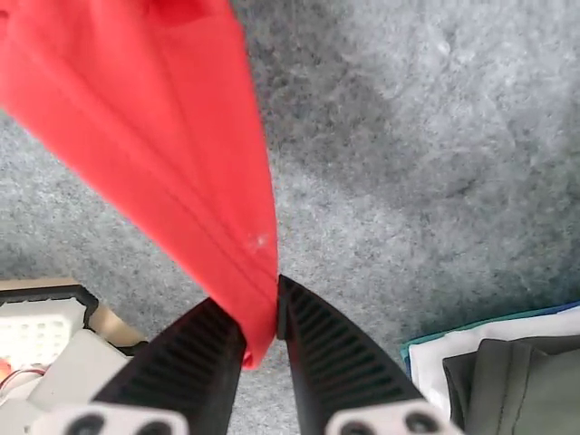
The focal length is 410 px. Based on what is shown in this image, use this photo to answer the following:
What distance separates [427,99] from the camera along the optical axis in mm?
173

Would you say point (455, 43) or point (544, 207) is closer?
point (455, 43)

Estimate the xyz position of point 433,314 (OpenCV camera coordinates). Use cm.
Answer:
(7.5, 5.3, 22.8)

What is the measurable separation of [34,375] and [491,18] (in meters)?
0.299

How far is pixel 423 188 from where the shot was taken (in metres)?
0.192

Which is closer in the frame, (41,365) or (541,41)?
(541,41)

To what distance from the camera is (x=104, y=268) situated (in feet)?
0.756

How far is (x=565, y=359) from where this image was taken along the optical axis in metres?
0.155

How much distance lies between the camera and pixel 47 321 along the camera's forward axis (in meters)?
0.230

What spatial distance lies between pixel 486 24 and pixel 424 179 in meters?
0.067

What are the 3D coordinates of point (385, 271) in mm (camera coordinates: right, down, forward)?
(46, 28, 216)

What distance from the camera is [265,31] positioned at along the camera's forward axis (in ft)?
0.540

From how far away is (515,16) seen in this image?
0.155m

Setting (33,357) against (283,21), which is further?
(33,357)

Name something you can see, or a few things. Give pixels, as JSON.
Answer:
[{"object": "crumpled red cotton shirt", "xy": [154, 118]}]

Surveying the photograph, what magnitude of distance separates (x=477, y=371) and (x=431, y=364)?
0.035 m

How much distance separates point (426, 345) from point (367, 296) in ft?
0.130

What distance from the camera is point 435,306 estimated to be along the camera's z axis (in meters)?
0.225
